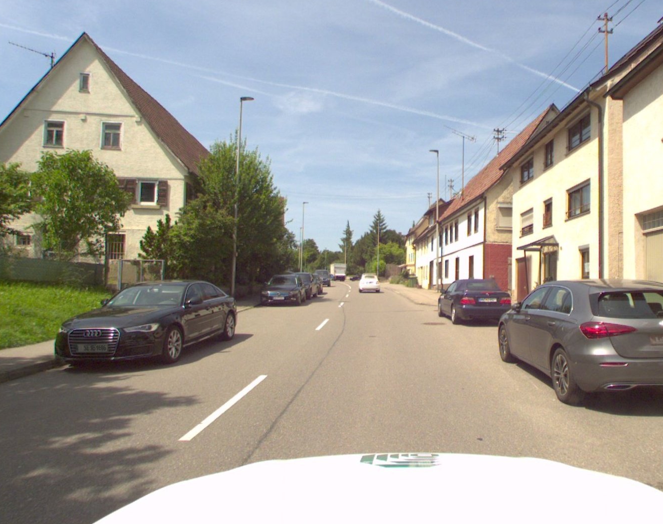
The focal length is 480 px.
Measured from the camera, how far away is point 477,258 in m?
24.7

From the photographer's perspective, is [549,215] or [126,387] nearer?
[126,387]

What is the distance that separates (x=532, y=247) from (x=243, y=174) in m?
15.3

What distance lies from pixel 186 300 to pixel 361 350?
11.6 feet

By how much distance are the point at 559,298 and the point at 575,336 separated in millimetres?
1012

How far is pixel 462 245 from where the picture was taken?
93.7ft

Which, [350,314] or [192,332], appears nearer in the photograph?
[192,332]

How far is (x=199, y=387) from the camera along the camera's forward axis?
683 cm

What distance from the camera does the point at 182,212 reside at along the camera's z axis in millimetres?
23168

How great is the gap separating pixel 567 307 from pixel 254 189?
849 inches

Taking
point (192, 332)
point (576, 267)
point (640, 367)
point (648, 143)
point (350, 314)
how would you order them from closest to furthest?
1. point (640, 367)
2. point (192, 332)
3. point (648, 143)
4. point (576, 267)
5. point (350, 314)

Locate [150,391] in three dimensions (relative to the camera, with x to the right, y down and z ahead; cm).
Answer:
(-236, 171, 681)

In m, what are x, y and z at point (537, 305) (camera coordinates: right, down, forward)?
(2.99, 0.62, 6.62)

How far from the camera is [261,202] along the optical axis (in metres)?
24.8

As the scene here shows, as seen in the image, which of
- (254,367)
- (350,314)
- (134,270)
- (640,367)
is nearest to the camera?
(640,367)

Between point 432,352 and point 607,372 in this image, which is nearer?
point 607,372

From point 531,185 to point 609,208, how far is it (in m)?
7.00

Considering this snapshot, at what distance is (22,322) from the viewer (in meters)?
11.4

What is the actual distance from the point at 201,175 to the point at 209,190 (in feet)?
3.97

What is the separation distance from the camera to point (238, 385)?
6850 mm

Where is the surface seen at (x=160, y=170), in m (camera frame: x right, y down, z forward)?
(-7.58, -4.08, 23.31)

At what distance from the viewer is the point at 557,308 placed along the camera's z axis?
595 cm

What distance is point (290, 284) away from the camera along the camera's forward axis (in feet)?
76.8
